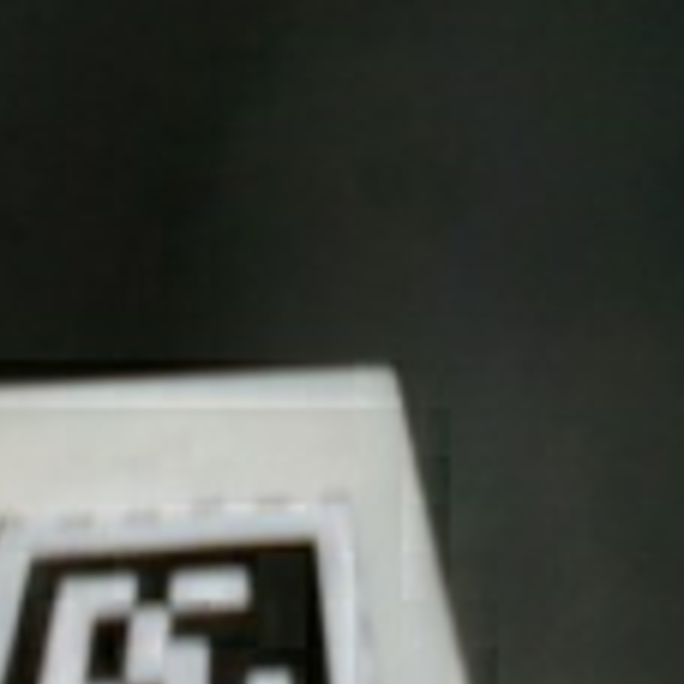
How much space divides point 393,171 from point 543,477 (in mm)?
36

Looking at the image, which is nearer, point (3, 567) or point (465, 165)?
point (3, 567)

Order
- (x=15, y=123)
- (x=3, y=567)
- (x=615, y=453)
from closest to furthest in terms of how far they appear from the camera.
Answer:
(x=3, y=567) → (x=15, y=123) → (x=615, y=453)

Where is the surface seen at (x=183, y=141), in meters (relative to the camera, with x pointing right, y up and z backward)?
(-0.021, 0.015, -0.125)

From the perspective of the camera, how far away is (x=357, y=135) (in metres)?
0.128

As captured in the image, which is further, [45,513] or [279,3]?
[279,3]

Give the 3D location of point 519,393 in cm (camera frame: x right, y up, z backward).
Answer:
(2.5, -0.4, -13.9)

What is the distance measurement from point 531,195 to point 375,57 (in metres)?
0.025

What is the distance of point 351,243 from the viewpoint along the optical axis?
13.1 cm

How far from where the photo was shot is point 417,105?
128 millimetres

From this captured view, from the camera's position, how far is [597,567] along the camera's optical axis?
0.483 feet

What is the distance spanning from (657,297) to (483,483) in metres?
0.028

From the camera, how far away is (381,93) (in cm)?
12.7

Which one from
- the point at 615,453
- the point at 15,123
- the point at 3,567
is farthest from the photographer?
the point at 615,453

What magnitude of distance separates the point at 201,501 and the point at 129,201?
0.050 meters

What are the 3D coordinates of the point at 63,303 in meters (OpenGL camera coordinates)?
(-0.038, 0.003, -0.127)

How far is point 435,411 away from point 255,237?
0.099ft

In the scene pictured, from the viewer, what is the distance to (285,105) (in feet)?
0.413

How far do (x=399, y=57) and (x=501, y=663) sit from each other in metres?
0.057

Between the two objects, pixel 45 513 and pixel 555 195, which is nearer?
pixel 45 513

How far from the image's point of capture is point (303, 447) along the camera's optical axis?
89 millimetres

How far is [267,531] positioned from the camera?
3.13 inches

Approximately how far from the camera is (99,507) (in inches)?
3.21
